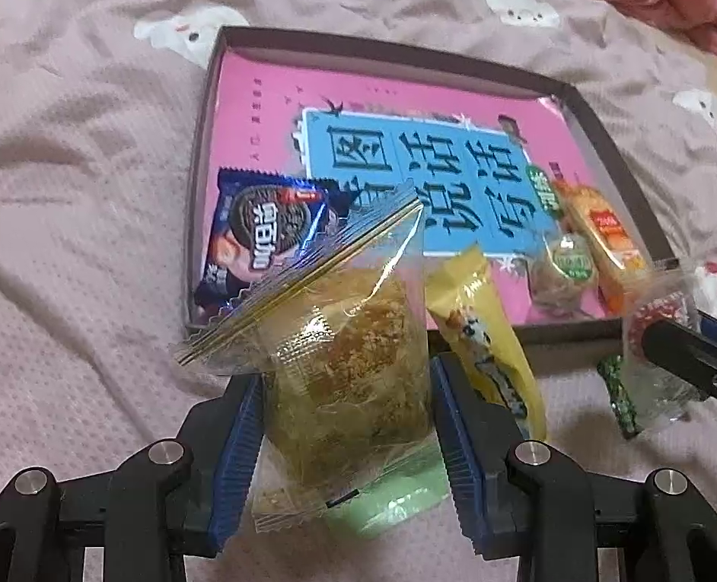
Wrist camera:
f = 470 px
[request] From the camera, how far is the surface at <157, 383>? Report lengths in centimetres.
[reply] 17.3
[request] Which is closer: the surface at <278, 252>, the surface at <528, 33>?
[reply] surface at <278, 252>
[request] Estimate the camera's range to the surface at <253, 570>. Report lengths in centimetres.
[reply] 15.7
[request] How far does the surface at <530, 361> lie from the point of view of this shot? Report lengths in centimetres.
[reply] 23.8
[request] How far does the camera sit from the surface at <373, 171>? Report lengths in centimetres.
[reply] 27.7
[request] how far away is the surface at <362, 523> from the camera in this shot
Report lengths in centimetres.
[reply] 17.9
